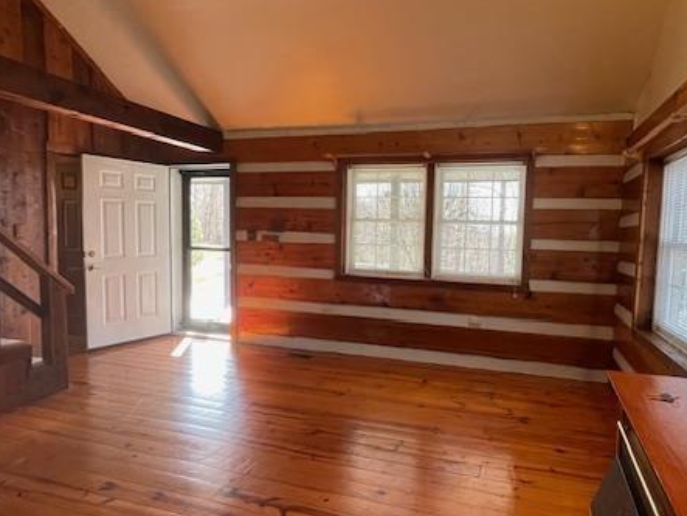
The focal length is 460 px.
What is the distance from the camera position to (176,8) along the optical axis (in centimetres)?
385

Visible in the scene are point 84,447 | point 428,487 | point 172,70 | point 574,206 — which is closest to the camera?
point 428,487

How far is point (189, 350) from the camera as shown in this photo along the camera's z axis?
5001 millimetres

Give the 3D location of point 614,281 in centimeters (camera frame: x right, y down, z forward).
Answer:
(230, 20, 361)

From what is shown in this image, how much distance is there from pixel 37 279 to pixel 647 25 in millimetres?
5287

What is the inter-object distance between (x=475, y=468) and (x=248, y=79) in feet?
12.2

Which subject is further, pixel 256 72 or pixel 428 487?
pixel 256 72

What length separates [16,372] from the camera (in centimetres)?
354

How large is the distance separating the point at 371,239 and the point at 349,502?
282 cm

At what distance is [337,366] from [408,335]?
74cm

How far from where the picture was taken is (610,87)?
133 inches

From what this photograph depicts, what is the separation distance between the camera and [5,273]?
4269mm

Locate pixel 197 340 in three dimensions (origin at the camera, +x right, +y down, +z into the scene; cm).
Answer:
(-160, 93, 546)

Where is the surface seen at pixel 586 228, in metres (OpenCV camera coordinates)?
(2.10, -0.25, 3.70)

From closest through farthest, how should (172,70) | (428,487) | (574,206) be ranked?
(428,487) → (574,206) → (172,70)

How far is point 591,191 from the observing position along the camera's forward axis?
3.67 metres

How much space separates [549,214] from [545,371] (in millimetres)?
1400

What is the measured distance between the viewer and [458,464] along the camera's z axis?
8.16 feet

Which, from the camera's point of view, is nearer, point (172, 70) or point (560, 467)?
point (560, 467)

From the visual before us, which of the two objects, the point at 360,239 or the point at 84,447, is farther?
the point at 360,239

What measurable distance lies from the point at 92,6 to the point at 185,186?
89.4 inches

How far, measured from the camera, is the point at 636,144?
2.80 metres

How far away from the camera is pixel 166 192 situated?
5604 millimetres
